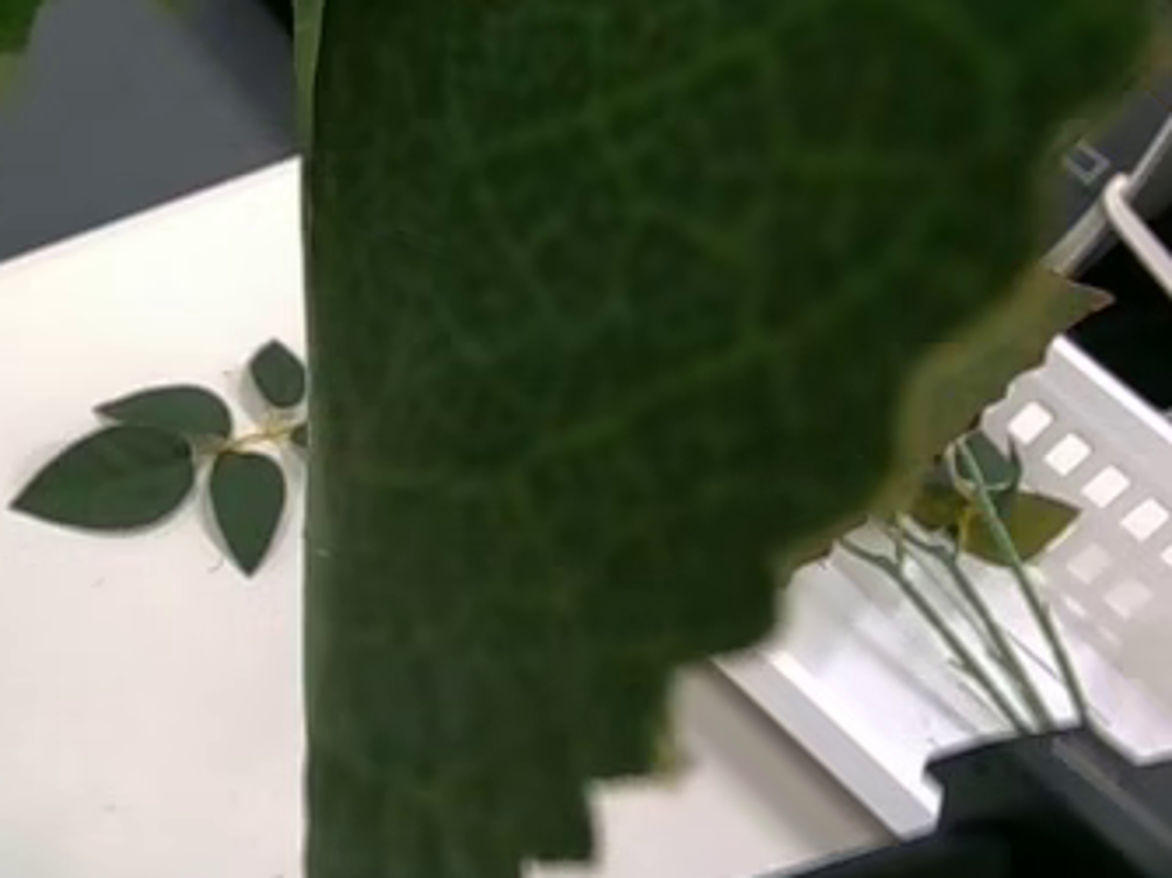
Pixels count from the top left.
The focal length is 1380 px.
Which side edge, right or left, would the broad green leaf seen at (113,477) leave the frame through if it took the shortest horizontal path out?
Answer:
left
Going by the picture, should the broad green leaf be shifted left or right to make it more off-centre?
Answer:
left
